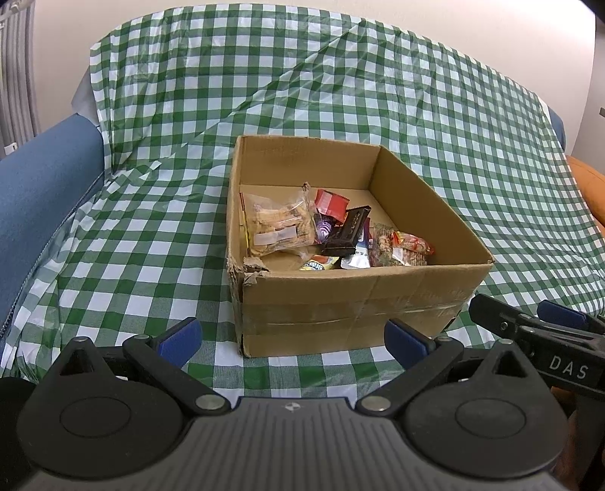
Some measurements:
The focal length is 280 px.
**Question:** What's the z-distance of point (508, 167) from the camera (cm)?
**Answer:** 71 centimeters

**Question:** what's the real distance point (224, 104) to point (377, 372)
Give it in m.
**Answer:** 0.65 meters

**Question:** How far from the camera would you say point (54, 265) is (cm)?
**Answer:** 32 centimeters

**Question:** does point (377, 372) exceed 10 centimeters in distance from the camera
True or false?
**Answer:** true

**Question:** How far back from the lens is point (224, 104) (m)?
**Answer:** 0.61 meters

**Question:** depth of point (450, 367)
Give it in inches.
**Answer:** 3 inches

